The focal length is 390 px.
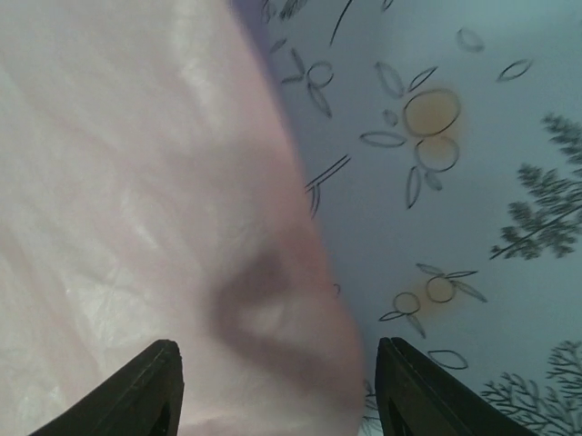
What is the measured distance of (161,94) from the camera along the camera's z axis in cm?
12.1

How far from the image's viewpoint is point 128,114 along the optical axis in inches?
4.94

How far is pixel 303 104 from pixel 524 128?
2.10 inches

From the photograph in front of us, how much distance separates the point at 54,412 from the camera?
0.145 metres

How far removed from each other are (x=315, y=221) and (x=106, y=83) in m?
0.084

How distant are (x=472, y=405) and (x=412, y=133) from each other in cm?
6.2

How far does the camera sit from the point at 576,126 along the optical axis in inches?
3.43

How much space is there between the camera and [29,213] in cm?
14.3

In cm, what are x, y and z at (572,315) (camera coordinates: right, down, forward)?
(6.3, 2.2, 9.0)

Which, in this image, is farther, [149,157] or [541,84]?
[149,157]

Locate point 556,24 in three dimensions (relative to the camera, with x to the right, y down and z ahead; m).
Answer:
(0.058, -0.042, 0.087)

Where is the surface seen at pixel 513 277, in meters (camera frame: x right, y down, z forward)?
(0.052, 0.014, 0.093)

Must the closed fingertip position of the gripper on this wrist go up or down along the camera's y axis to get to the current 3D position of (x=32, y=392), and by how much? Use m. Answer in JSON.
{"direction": "down", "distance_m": 0.034}

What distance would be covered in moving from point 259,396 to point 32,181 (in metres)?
0.113

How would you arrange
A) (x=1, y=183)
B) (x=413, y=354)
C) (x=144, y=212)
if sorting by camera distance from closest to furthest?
(x=413, y=354) → (x=144, y=212) → (x=1, y=183)

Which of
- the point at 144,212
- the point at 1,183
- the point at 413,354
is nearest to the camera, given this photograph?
the point at 413,354

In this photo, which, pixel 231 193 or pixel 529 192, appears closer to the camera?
pixel 529 192

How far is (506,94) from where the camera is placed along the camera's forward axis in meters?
0.091

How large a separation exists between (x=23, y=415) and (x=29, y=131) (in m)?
0.112

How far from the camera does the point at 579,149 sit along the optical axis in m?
0.087

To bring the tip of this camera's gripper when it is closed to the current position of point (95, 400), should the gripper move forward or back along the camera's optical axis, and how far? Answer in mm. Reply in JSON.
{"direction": "back", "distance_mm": 32}

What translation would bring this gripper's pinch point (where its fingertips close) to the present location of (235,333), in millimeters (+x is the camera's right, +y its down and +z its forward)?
(-15, 0, 23)

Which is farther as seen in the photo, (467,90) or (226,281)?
(226,281)

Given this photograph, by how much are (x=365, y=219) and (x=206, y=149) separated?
0.168 feet

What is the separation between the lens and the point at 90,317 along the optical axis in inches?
5.35

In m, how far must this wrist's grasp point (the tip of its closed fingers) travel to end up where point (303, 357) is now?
0.018

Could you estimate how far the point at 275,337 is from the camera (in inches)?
4.47
